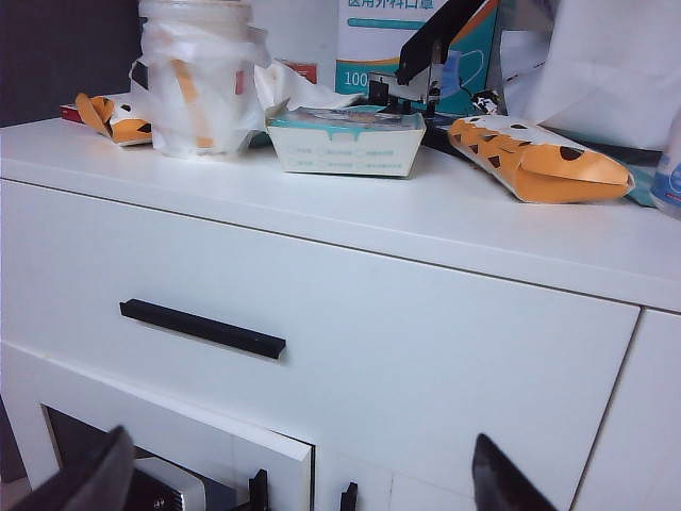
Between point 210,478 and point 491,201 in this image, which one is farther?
point 210,478

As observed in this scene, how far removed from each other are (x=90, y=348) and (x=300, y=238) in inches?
10.61

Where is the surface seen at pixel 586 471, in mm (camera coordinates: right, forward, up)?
(160, 323, -144)

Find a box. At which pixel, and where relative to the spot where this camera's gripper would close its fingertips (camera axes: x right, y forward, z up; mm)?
(347,137), offset (10, 278, 127)

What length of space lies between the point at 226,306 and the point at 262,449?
145mm

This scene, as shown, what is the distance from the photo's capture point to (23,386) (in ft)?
1.750

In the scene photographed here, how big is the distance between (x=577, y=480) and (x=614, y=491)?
0.023 metres

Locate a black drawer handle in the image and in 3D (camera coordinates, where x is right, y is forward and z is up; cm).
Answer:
(203, 329), at (-11.3, 38.4, -6.0)

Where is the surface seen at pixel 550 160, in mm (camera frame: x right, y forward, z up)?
(139, 331, 64)

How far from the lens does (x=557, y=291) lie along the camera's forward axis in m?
0.282

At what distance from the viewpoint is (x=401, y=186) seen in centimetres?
38.4

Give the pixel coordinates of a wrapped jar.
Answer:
(197, 75)

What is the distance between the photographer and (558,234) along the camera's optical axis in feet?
1.007

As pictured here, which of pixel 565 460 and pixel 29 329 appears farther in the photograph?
pixel 29 329

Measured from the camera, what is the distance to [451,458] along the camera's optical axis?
0.361 metres

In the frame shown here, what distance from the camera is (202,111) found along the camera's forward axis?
401mm

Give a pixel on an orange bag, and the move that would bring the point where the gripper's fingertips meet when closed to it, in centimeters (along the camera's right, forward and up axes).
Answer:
(531,160), offset (13.4, 23.3, 10.1)

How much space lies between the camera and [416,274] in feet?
1.020

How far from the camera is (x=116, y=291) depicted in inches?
16.54

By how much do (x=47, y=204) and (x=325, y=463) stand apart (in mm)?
320

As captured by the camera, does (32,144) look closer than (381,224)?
No
